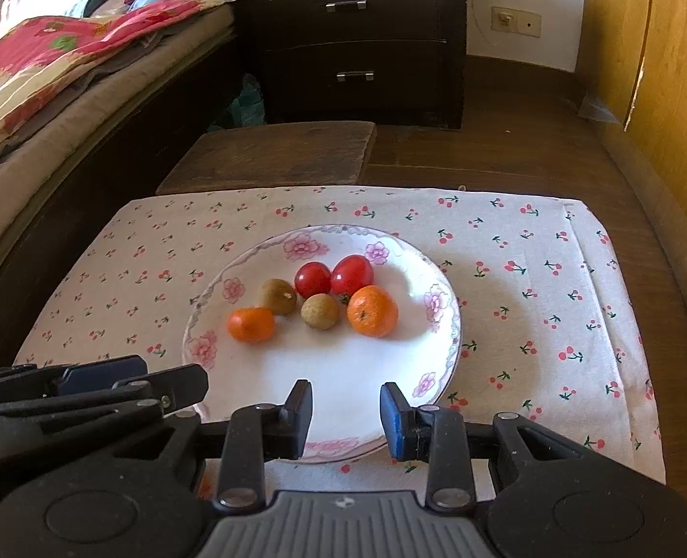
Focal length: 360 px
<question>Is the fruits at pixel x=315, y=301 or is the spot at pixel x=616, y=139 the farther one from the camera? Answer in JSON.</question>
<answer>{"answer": "spot at pixel x=616, y=139"}</answer>
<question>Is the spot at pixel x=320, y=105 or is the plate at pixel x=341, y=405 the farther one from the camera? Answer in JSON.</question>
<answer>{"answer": "spot at pixel x=320, y=105"}</answer>
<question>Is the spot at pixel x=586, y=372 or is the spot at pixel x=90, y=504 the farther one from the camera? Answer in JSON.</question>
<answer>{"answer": "spot at pixel x=586, y=372"}</answer>
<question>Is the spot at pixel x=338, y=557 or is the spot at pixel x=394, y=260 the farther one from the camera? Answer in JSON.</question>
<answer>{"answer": "spot at pixel x=394, y=260"}</answer>
